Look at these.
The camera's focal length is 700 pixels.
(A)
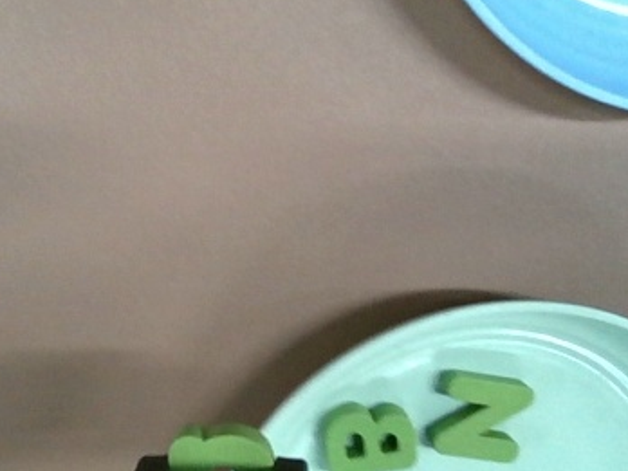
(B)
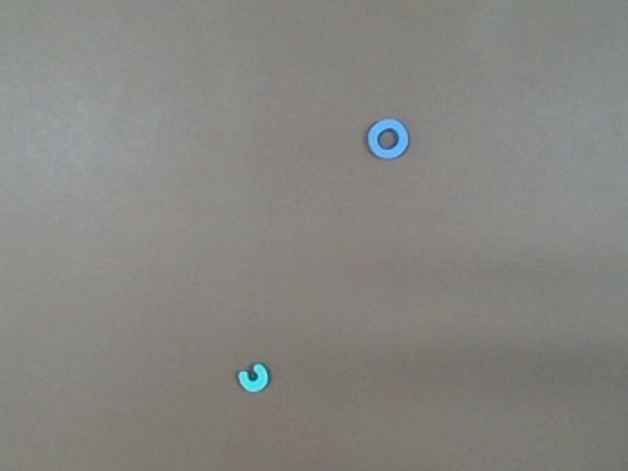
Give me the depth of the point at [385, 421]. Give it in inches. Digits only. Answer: 24.4
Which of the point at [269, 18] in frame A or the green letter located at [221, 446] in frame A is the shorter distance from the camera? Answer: green letter located at [221, 446] in frame A
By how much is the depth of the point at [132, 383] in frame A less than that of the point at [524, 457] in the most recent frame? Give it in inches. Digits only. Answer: 15.7
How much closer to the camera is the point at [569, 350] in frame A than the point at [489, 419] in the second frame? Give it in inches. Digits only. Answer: 15.2
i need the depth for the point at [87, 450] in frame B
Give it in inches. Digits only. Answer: 23.9
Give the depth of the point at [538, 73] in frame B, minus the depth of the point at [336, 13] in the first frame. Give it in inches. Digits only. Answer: 15.4
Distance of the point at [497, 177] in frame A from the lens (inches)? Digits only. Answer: 9.2
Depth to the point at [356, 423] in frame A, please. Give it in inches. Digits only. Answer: 9.1
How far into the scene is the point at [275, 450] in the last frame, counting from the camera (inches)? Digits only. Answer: 24.2
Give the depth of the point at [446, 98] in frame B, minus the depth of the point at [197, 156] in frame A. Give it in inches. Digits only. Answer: 15.2
